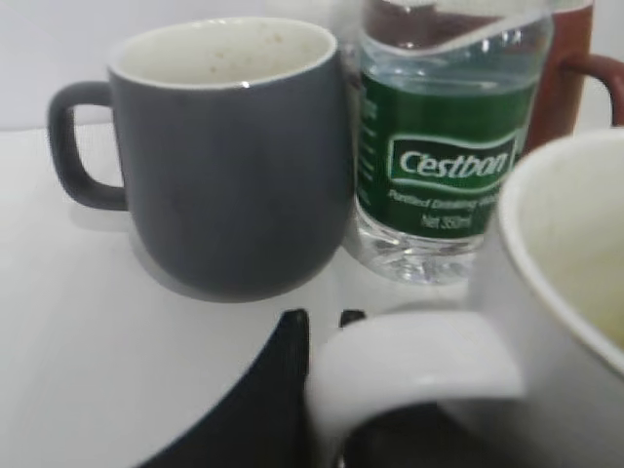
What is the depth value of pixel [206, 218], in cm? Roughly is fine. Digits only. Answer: 16
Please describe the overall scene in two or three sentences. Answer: Several mugs and a clear bottle with a green label stand on a pale surface. A dark grey mug is on the left, a reddish-brown mug is partly hidden behind the bottle, and a blurred white mug is close to the camera on the right. Dark shapes, possibly parts of the gripper, are visible at the bottom edge.
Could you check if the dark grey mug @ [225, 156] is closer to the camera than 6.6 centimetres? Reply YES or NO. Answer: NO
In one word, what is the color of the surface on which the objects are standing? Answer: White
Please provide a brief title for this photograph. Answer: Mugs and Bottled Water
